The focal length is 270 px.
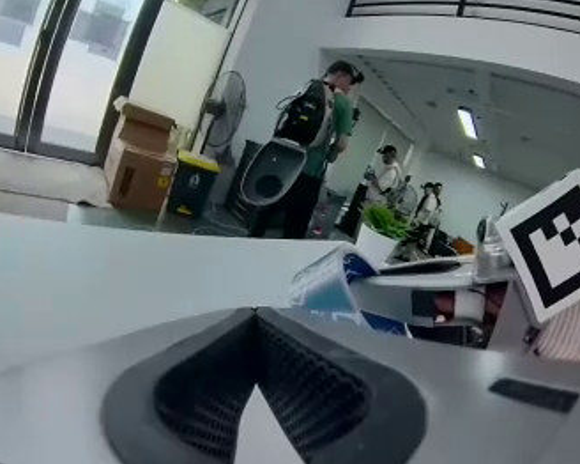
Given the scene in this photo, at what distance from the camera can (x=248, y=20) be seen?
2.23 metres

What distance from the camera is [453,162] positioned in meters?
5.93

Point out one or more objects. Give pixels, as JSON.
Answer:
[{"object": "tape", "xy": [329, 286]}]

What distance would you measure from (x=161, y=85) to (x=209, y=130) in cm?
72.8

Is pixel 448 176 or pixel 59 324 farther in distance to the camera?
pixel 448 176

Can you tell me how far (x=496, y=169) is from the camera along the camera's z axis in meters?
5.30

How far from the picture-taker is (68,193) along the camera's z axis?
1.63 m

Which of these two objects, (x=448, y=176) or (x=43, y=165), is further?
(x=448, y=176)

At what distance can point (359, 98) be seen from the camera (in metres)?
4.03

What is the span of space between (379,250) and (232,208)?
94.12 inches

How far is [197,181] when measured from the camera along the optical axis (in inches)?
85.77

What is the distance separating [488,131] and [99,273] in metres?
5.40

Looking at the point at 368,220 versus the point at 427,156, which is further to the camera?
the point at 427,156

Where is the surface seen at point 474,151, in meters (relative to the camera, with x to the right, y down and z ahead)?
(4.054, -1.571, 5.144)

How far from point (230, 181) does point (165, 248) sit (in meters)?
2.66

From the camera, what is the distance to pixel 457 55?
6.491 feet

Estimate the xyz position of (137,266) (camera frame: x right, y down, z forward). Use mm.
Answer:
(-203, 53, 328)

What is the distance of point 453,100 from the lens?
3.40 meters
